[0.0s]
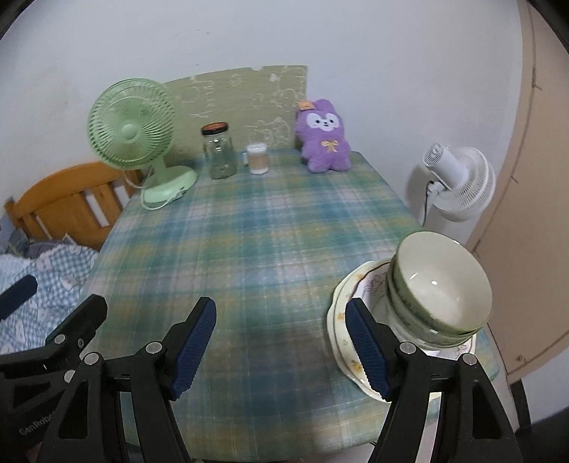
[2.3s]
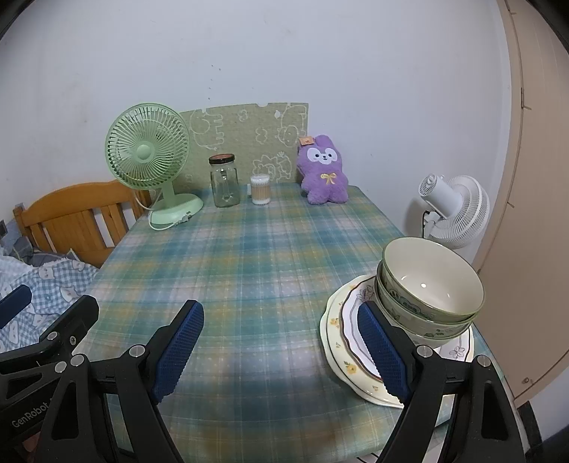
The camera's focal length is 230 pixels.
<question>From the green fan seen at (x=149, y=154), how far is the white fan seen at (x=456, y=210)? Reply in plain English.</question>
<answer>Just about 91.4 cm.</answer>
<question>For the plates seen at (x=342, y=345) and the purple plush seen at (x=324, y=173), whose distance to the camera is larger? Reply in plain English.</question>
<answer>The purple plush is more distant.</answer>
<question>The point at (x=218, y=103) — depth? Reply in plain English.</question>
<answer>60.2 cm, roughly.</answer>
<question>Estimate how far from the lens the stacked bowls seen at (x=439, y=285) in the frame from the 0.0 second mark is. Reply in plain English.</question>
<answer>Looks like 21.6 cm.</answer>
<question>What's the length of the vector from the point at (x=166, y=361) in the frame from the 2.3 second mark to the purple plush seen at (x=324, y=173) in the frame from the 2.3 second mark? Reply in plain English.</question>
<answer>I'd say 60.9 cm.</answer>
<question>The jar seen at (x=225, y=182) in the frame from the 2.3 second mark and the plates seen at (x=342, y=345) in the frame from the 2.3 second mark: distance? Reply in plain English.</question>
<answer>I get 49.2 cm.</answer>
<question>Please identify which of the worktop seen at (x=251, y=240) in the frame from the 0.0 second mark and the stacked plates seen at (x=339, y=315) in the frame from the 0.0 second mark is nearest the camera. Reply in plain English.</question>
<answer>Should be the stacked plates.</answer>
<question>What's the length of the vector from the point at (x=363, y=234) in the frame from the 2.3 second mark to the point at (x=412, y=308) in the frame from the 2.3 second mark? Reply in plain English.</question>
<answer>34.8 cm or so.</answer>
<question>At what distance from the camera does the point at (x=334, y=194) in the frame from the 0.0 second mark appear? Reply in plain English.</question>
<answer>Somewhere near 51.3 cm.</answer>
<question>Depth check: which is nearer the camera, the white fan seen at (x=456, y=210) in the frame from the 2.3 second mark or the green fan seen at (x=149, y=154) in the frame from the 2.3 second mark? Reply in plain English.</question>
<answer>The green fan is closer.</answer>
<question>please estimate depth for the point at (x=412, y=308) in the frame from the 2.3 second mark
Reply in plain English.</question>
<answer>Somewhere near 16.5 cm.</answer>
